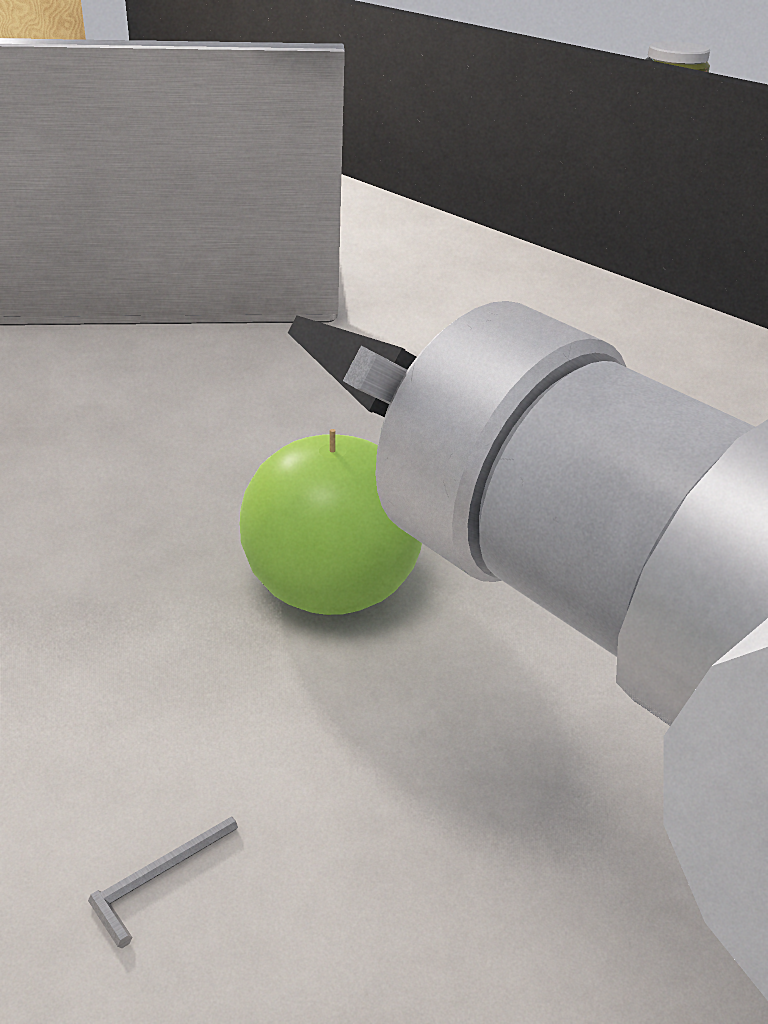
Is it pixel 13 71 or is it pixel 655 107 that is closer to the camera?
pixel 13 71

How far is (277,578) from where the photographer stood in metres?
0.433

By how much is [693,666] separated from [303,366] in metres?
0.504

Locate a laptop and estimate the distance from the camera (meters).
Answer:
(169, 181), 0.634 meters

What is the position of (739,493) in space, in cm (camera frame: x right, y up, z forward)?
(6.9, 0.4, 19.8)

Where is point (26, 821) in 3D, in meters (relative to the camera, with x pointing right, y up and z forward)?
(-0.129, -0.112, 0.367)

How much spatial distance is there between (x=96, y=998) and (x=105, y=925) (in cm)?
2.3

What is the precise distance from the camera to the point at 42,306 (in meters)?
0.701

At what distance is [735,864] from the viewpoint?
0.188 meters

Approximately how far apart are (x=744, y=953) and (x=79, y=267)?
608 mm

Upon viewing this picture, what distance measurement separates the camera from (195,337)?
70.6 centimetres

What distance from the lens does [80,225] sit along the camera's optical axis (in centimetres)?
65.4

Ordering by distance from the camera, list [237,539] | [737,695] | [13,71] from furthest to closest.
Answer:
[13,71] > [237,539] > [737,695]

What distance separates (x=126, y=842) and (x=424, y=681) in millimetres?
138

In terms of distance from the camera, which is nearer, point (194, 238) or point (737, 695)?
point (737, 695)

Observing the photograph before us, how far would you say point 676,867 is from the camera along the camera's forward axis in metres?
0.359

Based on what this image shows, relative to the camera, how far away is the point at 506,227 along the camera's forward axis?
101.2 centimetres

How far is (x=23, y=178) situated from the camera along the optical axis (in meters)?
0.625
